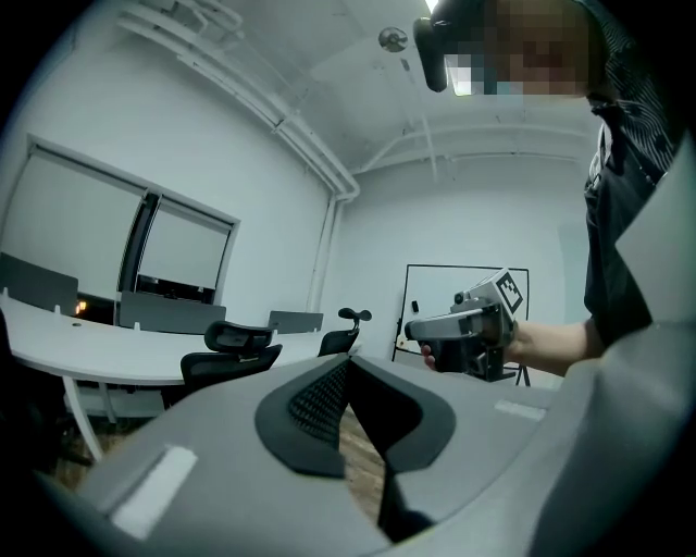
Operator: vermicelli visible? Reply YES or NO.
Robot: NO
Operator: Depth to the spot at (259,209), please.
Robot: 1.45 meters
